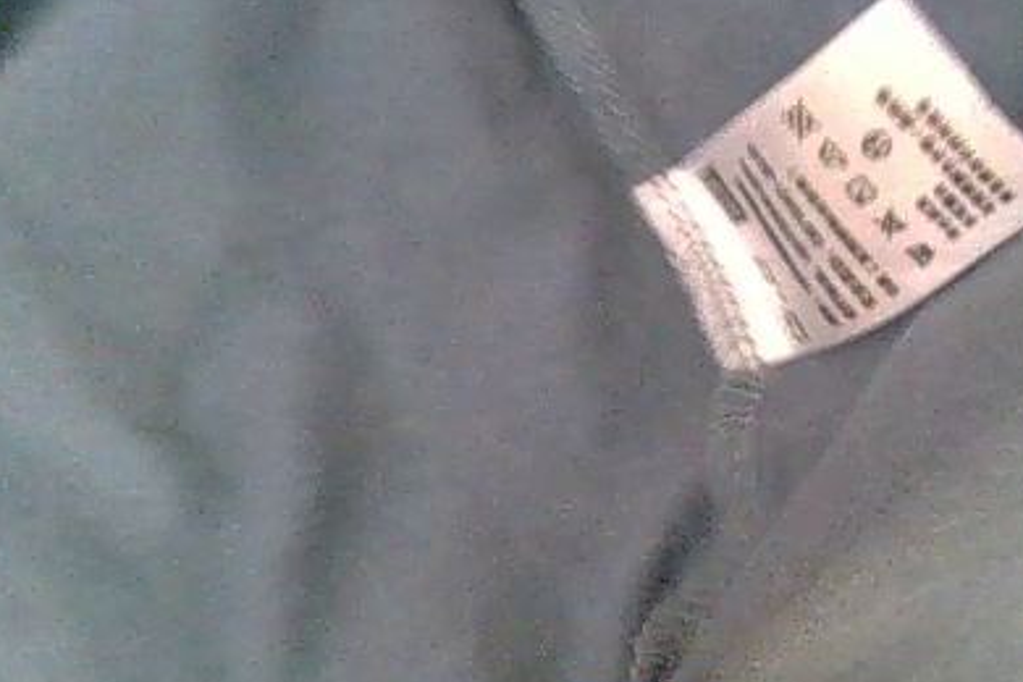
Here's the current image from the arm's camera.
Work out how far the white care label is from the camera's viewpoint.
Answer:
129 millimeters
Work out how far the grey fabric is from the camera's viewpoint.
Answer:
148 millimeters
Please determine how far apart the white care label at (851, 171) and the grey fabric at (195, 394) are.
Answer:
97 millimeters
Any idea how wide the white care label is?
Answer:
46 millimeters
